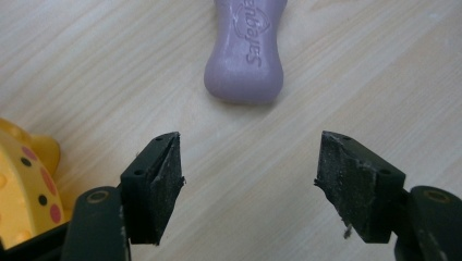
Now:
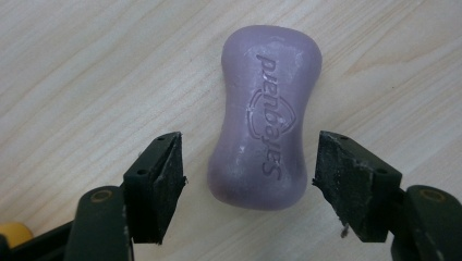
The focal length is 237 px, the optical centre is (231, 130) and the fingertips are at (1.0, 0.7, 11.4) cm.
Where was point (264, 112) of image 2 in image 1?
[246, 19]
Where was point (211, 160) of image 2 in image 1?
[207, 62]
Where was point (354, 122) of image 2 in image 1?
[320, 44]
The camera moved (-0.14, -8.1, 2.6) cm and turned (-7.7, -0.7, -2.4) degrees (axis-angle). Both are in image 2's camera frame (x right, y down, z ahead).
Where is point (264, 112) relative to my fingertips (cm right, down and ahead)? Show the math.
Match in image 1: (246, 19)
Lens distortion: small
Corrected for the turn = (246, 19) rotated by (7.7, 0.7, 2.4) degrees = (256, -22)
Shift in y = -22 - 112 = -134 px
Pixels from centre = -22 - 130 = -152 px
Depth = (focal length * move down - pixels from centre * move ahead) / shift = (237 * (-8.1) - (-152) * 2.6) / (-134) = (-1919.7 - (-395.2)) / (-134) = -1524.5 / (-134) = 11.4 cm
Right of the camera = (x - centre x) * depth / focal length = (264 - 231) * 11.4 / 237 = 1.6 cm
Down from the camera = (y - centre y) * depth / focal length = (112 - 130) * 11.4 / 237 = -0.9 cm
From the fingertips = (right, down, depth) - fingertips = (1.6, -0.9, 11.4) - (1.0, 0.7, 11.4) = (0.6, -1.6, 0.0) cm
Between the fingers? maybe
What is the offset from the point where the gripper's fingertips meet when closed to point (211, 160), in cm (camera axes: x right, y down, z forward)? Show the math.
Match in image 1: (207, 62)
Lens distortion: small
Corrected for the turn = (207, 62) rotated by (7.7, 0.7, 2.4) degrees = (212, 25)
Shift in y = 25 - 160 = -135 px
Pixels from centre = 25 - 130 = -105 px
Depth = (focal length * move down - pixels from centre * move ahead) / shift = (237 * (-8.1) - (-105) * 2.6) / (-135) = (-1919.7 - (-273)) / (-135) = -1646.7 / (-135) = 12.2 cm
Right of the camera = (x - centre x) * depth / focal length = (211 - 231) * 12.2 / 237 = -1.0 cm
Down from the camera = (y - centre y) * depth / focal length = (160 - 130) * 12.2 / 237 = 1.5 cm
From the fingertips = (right, down, depth) - fingertips = (-1.0, 1.5, 12.2) - (1.0, 0.7, 11.4) = (-2.0, 0.8, 0.8) cm
Between the fingers? maybe
